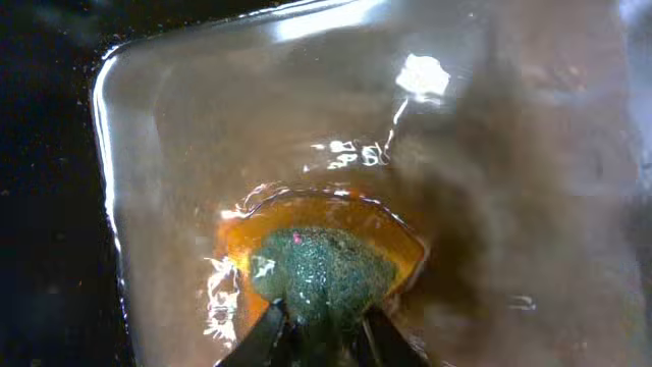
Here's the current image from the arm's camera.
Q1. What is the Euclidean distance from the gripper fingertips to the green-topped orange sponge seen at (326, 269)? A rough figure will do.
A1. 1 inch

